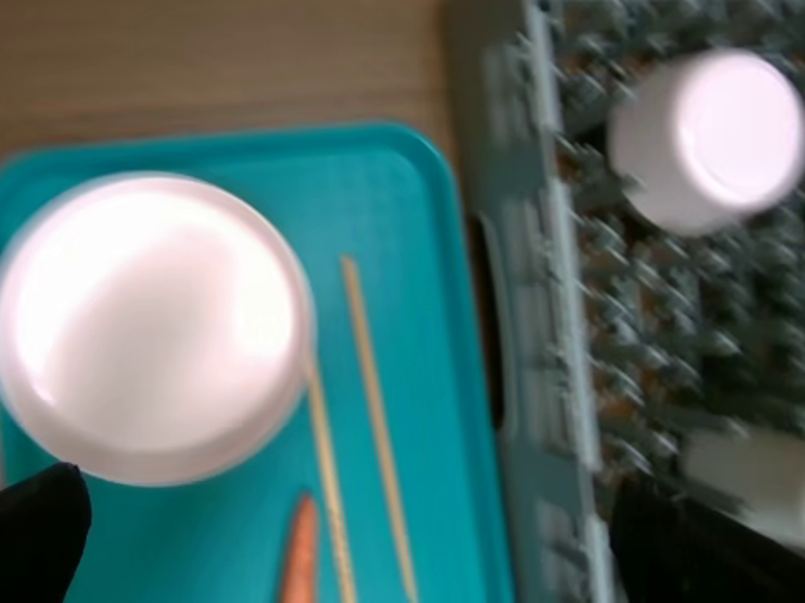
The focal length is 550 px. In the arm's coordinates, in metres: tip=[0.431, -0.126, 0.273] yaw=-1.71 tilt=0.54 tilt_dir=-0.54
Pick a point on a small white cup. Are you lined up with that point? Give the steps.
Small white cup: pixel (710, 127)
Spot straight below the gripper: (254, 366)
Offset right in the image ≈ 0.260 m
Offset up in the image ≈ 0.148 m
Image right, in the arm's axes = (cos(yaw), sin(yaw)) = (cos(-1.71), sin(-1.71)) = (-0.139, -0.990)
Image up, in the arm's axes = (-sin(yaw), cos(yaw)) = (0.990, -0.139)
Move = offset right × image right + offset up × image up = 0.260 × (-0.139, -0.990) + 0.148 × (0.990, -0.139) = (0.110, -0.278) m
Target = tip + move = (0.431, -0.126) + (0.110, -0.278) = (0.541, -0.404) m
Distance to move = √(0.110² + (-0.278)²) = 0.299 m
Lined up (within 0.02 m)? 0.299 ≥ 0.02, so no
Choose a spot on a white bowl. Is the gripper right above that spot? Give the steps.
White bowl: pixel (149, 324)
Spot straight below the gripper: (254, 366)
Offset right in the image ≈ -0.065 m
Offset up in the image ≈ 0.026 m
Image right, in the arm's axes = (cos(yaw), sin(yaw)) = (cos(-1.71), sin(-1.71)) = (-0.139, -0.990)
Image up, in the arm's axes = (-sin(yaw), cos(yaw)) = (0.990, -0.139)
Move = offset right × image right + offset up × image up = -0.065 × (-0.139, -0.990) + 0.026 × (0.990, -0.139) = (0.035, 0.061) m
Target = tip + move = (0.431, -0.126) + (0.035, 0.061) = (0.466, -0.065) m
Distance to move = √(0.035² + 0.061²) = 0.070 m
Lined up (within 0.02 m)? 0.070 ≥ 0.02, so no
